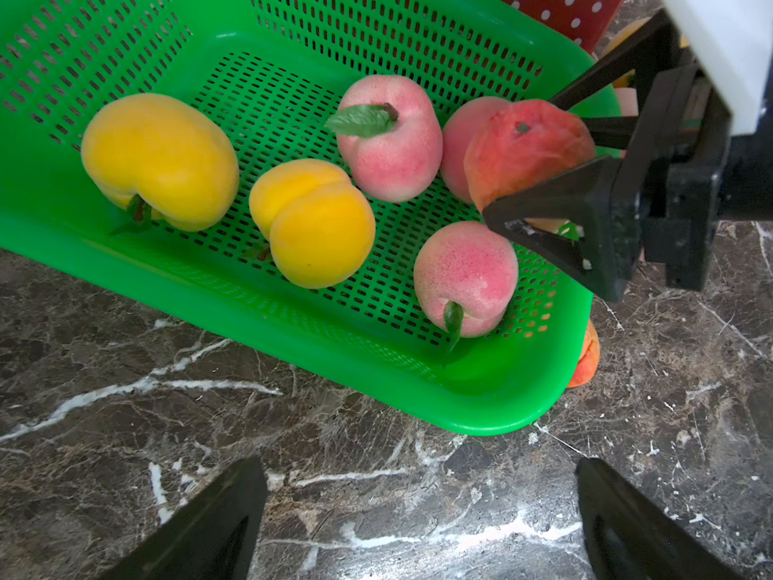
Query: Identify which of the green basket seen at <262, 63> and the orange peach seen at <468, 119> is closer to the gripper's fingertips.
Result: the orange peach
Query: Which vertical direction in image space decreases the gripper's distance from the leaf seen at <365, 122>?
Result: up
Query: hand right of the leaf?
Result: yes
